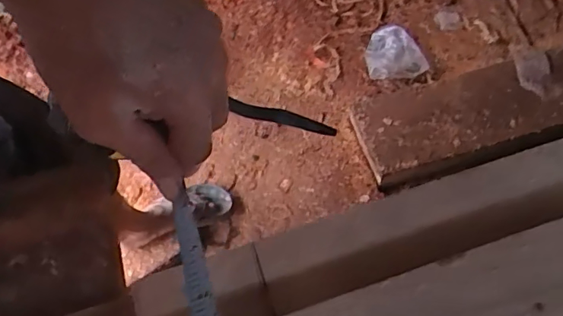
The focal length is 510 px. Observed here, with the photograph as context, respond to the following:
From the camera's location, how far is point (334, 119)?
4.471 ft

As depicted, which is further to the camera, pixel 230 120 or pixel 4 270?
pixel 230 120

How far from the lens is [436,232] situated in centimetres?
27.7

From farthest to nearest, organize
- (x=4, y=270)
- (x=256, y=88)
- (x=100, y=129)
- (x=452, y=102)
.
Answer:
(x=256, y=88) > (x=452, y=102) > (x=4, y=270) > (x=100, y=129)

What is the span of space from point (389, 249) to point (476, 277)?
0.045 metres

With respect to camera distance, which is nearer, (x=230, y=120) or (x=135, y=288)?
(x=135, y=288)

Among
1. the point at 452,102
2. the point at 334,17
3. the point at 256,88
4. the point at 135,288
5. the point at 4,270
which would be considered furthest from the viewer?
the point at 334,17

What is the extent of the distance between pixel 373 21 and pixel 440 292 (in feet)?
4.486

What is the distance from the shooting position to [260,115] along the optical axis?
1.170 ft

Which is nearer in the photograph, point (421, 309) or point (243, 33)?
point (421, 309)

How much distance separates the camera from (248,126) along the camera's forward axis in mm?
1311

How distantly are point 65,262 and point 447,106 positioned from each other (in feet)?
3.511

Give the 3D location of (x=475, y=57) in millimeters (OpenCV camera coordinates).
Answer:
(570, -296, 1488)

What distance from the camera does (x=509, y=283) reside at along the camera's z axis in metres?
0.247

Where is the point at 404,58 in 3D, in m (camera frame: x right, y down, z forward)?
(0.336, -0.274, 1.389)

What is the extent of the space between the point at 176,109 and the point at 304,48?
4.115 feet

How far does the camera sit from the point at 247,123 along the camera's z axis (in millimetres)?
1312

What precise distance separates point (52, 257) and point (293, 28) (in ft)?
4.017

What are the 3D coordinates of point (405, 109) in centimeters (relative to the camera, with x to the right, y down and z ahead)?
(31.0, -12.1, 127.4)

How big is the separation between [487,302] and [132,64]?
0.654ft

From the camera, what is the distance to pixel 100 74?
223mm

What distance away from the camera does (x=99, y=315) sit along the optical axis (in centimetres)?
32.2

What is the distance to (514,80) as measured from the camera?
4.358 ft
